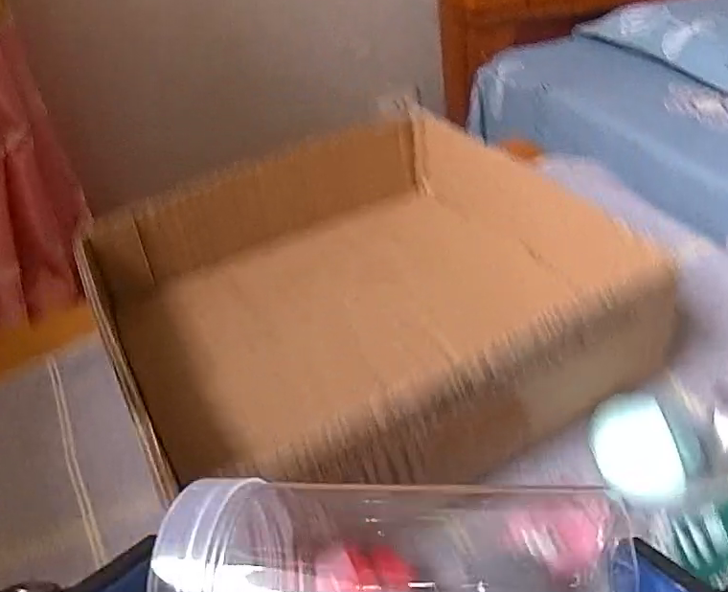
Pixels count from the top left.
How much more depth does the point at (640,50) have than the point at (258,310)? 25.8in.
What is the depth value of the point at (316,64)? 48.0in.
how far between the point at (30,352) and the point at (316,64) 36.0in.
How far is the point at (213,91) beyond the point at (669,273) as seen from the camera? 33.5in.
